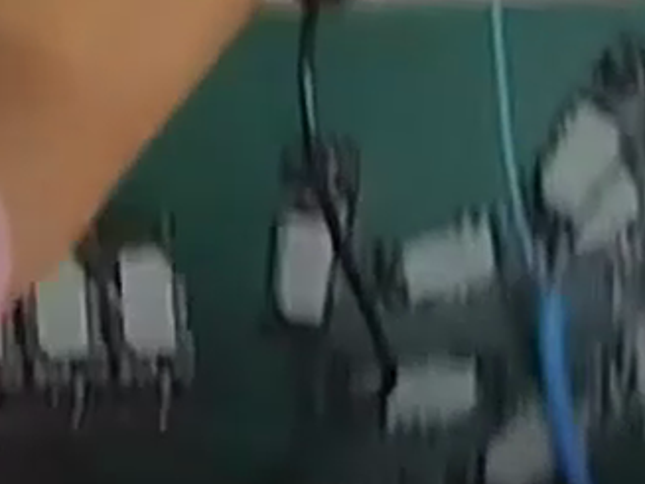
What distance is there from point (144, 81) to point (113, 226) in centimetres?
14.1

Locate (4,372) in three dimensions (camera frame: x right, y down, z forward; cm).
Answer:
(-10.6, 4.4, 52.0)

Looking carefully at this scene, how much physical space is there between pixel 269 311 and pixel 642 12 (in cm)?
16.6

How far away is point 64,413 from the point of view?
0.520 metres

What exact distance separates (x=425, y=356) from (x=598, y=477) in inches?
2.90

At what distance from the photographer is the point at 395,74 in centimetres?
54.7

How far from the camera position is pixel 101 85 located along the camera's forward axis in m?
0.372

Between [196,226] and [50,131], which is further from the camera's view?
[196,226]

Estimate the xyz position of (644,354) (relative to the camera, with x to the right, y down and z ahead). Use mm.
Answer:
(112, 39, 563)

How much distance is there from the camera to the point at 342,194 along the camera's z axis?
1.812ft

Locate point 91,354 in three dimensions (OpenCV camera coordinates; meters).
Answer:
(-0.077, 0.038, 0.521)

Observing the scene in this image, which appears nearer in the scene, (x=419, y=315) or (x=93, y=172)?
(x=93, y=172)

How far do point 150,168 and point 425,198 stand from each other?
101 mm

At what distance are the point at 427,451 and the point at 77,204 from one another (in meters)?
0.231

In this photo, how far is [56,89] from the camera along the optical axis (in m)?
0.365

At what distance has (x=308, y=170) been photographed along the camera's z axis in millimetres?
553

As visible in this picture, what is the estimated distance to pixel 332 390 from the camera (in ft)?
1.847

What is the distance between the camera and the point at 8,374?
1.702ft

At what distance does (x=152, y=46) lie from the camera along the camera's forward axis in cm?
38.1

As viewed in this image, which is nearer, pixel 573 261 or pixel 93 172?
pixel 93 172

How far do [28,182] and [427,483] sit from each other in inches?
9.85
